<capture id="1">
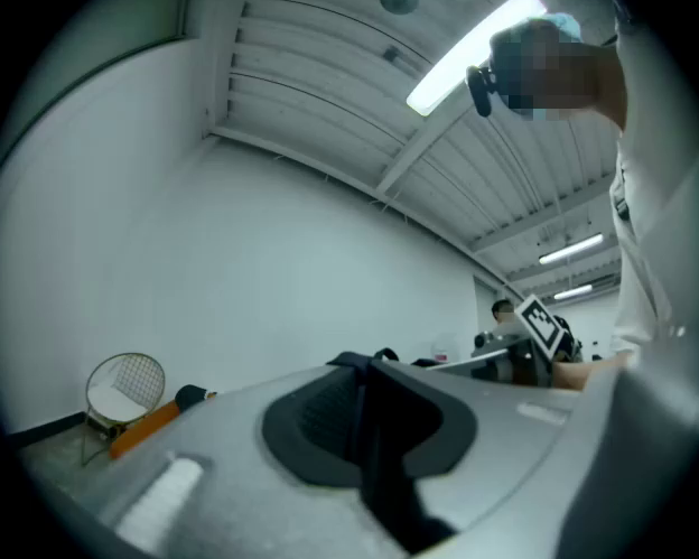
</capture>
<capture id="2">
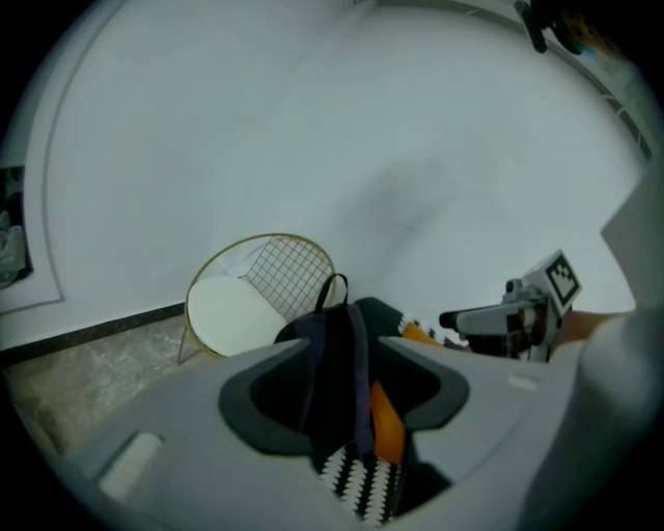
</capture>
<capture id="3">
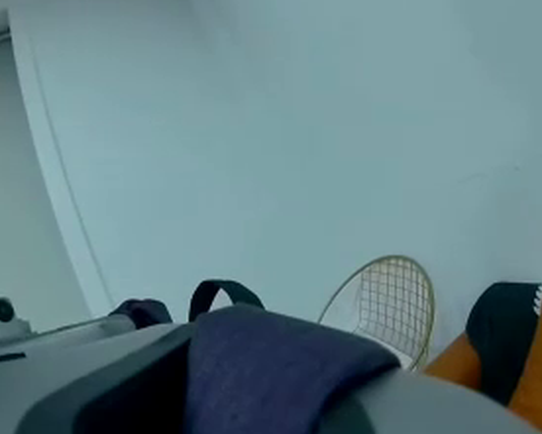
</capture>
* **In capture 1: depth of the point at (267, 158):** 1.75 metres
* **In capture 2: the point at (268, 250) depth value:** 0.77 metres
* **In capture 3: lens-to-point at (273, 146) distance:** 1.59 metres
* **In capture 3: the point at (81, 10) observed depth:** 1.35 metres
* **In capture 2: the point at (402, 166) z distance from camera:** 0.55 metres
